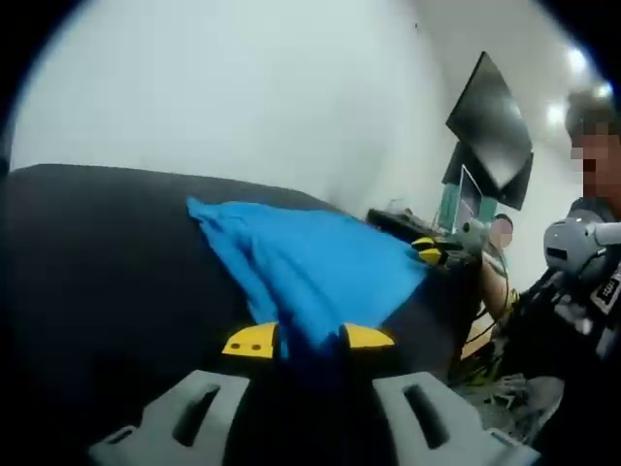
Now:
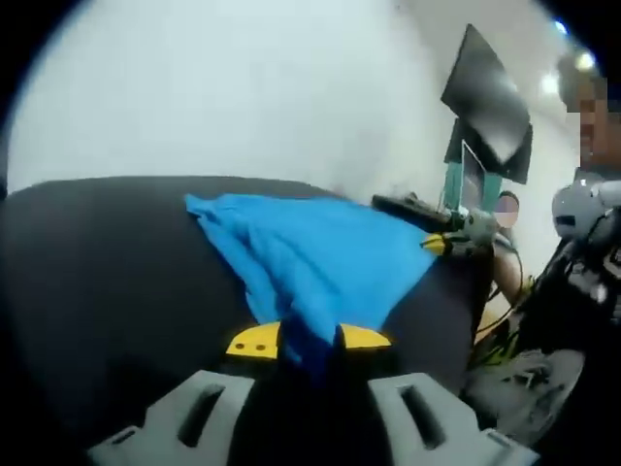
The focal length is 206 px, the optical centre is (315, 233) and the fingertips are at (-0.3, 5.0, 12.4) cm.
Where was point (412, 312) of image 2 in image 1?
[404, 323]
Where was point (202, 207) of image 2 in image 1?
[205, 213]
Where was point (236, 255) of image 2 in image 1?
[237, 264]
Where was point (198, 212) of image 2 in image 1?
[201, 217]
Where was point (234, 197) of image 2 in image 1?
[237, 205]
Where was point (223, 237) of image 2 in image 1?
[225, 245]
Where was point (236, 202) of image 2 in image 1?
[239, 211]
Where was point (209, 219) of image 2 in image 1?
[211, 226]
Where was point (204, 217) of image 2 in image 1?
[206, 223]
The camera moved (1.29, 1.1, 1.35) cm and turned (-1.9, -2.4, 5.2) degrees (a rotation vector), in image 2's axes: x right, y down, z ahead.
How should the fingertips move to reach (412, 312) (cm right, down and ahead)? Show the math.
In image 1: (404, 323)
Lens distortion: too large to triangulate
Depth: about 17.1 cm
Right of the camera: about 9.4 cm
Down from the camera: about 7.5 cm
From the fingertips = (right, down, depth) - fingertips = (9.4, 7.5, 17.1) - (-0.3, 5.0, 12.4) = (9.7, 2.5, 4.7) cm
Would closing now pinch that exact spot? no
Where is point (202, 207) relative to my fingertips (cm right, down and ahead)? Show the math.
In image 1: (205, 213)
Lens distortion: too large to triangulate
Depth: about 24.6 cm
Right of the camera: about -15.2 cm
Down from the camera: about -3.5 cm
From the fingertips = (right, down, depth) - fingertips = (-15.2, -3.5, 24.6) - (-0.3, 5.0, 12.4) = (-14.9, -8.5, 12.2) cm
Would closing now pinch that exact spot? no
